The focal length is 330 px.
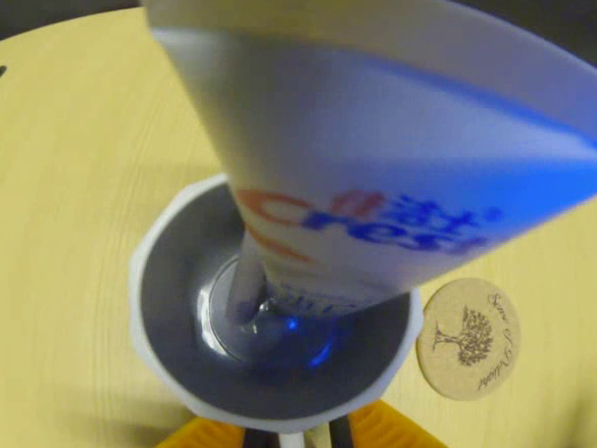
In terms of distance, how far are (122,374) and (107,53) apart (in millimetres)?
352

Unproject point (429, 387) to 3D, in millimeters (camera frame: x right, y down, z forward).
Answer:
(91, 125, 185)

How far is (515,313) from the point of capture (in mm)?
219

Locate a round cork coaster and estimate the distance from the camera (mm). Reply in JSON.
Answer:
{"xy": [467, 338], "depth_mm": 204}

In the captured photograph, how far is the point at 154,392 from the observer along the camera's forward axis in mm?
155

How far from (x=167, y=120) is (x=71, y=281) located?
15.4cm

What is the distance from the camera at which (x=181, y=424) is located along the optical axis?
0.487ft

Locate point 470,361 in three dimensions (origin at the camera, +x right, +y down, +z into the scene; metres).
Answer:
(0.128, 0.112, 0.195)

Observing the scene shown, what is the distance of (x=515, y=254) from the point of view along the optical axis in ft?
0.796

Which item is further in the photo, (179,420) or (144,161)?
(144,161)

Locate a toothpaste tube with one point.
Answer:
[381, 155]

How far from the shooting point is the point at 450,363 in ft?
0.632

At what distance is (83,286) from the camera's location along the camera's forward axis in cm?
17.4

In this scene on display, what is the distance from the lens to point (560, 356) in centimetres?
20.8

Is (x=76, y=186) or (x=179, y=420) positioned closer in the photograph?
(x=179, y=420)

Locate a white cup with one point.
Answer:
(177, 359)

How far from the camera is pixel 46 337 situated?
6.06 inches

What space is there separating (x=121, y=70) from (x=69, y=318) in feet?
0.854

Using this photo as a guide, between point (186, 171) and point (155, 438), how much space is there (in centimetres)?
20.1

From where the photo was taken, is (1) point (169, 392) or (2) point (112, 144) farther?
(2) point (112, 144)
